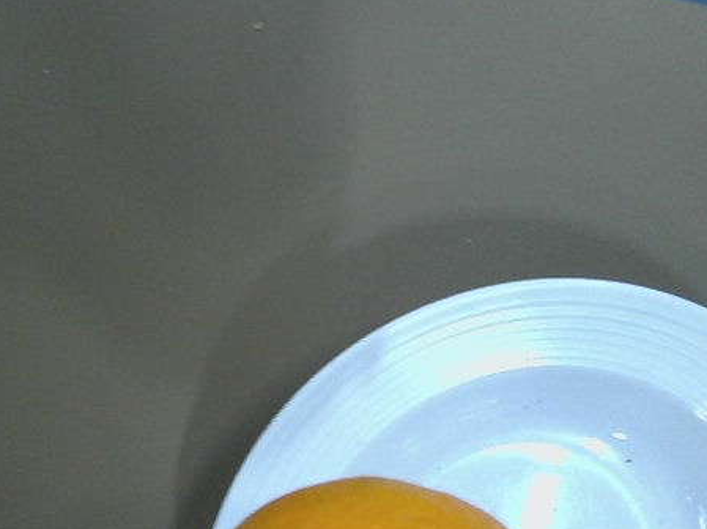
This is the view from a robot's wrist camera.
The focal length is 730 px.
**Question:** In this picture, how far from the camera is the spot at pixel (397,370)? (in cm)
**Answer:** 21.5 centimeters

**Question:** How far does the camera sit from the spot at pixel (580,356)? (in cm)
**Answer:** 22.2 centimeters

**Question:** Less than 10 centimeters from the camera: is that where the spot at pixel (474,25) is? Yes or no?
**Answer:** no

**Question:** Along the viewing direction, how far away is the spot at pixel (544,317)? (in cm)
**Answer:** 21.5 centimeters

